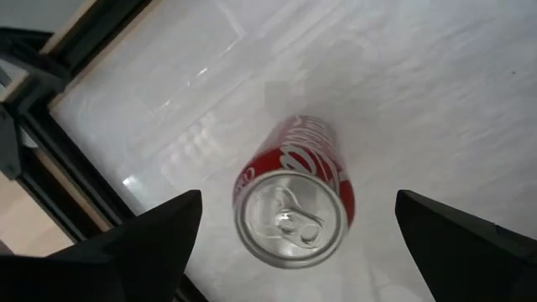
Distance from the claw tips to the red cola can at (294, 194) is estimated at 0.5 in.
